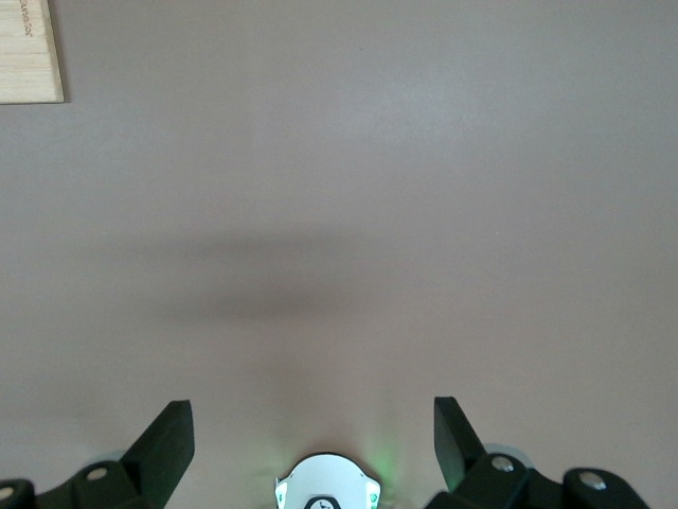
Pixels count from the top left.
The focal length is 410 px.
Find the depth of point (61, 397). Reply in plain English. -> Point (61, 397) sits about 714mm away.
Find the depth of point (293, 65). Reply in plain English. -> Point (293, 65) sits about 584mm away.
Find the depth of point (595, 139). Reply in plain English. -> Point (595, 139) sits about 593mm away.
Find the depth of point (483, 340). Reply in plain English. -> Point (483, 340) sits about 668mm away.
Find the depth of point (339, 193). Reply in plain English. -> Point (339, 193) sits about 622mm away.
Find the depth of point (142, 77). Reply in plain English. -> Point (142, 77) sits about 594mm away.
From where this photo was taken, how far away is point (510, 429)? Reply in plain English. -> I'd estimate 703mm.
